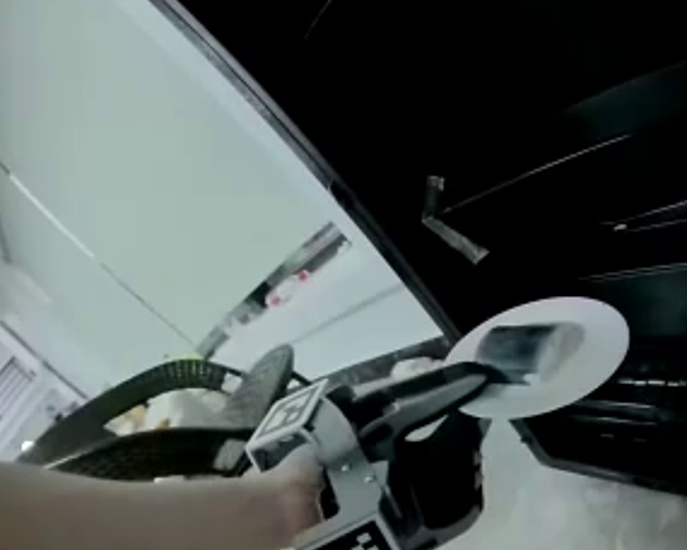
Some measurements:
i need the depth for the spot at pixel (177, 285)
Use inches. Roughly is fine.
69
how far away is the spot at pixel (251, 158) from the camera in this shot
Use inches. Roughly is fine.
44
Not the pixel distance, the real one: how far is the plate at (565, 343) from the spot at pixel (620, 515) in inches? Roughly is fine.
14
